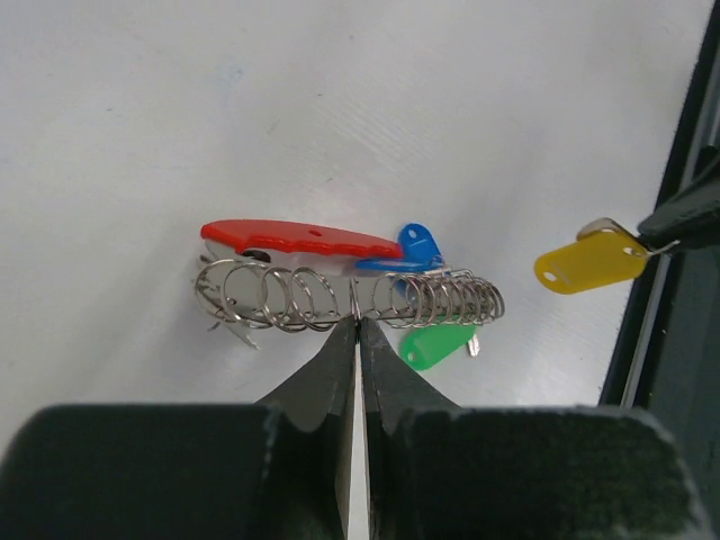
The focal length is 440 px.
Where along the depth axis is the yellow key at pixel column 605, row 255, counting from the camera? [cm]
~16.9 centimetres
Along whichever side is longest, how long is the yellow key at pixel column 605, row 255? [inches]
~1.8 inches
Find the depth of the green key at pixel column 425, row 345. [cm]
~24.7 centimetres
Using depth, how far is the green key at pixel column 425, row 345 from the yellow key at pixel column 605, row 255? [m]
~0.108 metres
